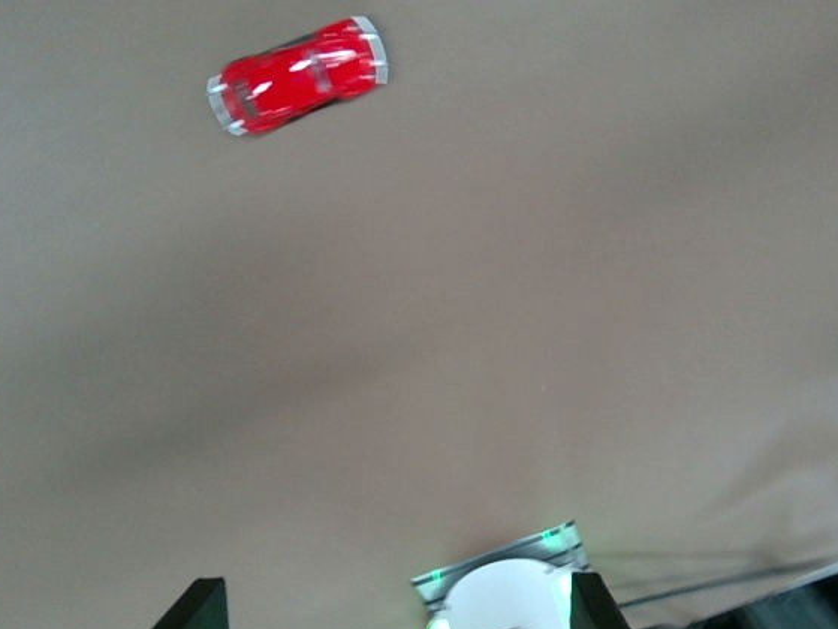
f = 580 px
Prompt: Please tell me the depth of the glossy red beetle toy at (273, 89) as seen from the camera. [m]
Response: 0.38 meters

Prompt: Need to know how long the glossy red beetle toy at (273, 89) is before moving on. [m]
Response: 0.13 meters

